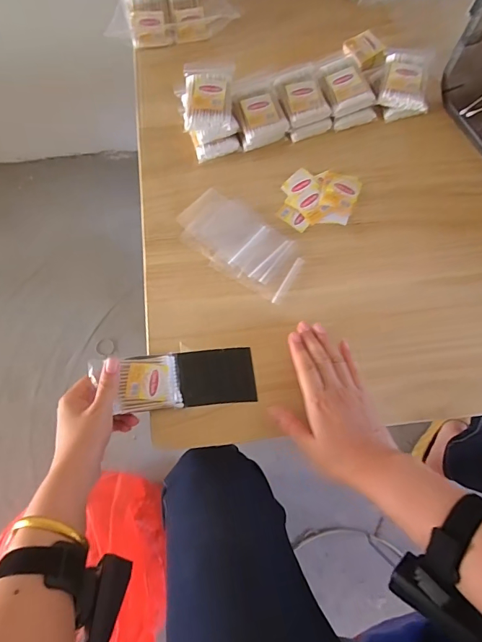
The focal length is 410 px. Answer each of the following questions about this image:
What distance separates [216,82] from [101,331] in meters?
0.656

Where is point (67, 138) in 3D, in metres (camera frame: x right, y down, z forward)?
(-0.695, -0.732, 1.652)

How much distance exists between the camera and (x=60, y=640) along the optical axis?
0.949ft

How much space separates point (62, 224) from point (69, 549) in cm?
95.8

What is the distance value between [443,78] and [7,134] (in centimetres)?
156.2

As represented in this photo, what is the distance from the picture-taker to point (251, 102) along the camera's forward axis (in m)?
0.536

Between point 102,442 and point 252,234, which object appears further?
point 252,234

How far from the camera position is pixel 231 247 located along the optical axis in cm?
51.9

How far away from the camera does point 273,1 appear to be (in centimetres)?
64.8

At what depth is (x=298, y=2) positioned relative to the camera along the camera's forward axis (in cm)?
64.0

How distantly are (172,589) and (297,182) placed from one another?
0.504m

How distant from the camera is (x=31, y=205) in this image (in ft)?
3.704

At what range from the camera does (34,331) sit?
1.016 m

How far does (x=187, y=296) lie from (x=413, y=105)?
386mm

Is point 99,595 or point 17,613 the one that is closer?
point 17,613

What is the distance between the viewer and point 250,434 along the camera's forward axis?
17.98 inches

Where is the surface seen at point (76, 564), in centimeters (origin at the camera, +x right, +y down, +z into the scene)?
(-13.3, 19.6, 33.3)

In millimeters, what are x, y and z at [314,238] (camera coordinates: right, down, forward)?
(92, -104, 519)

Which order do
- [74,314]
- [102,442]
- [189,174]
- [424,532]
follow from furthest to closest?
[74,314], [189,174], [102,442], [424,532]

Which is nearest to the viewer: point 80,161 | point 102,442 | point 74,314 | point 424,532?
point 424,532

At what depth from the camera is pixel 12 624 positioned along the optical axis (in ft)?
0.890

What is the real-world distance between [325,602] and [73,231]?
1.062 metres

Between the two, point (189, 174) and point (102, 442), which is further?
point (189, 174)
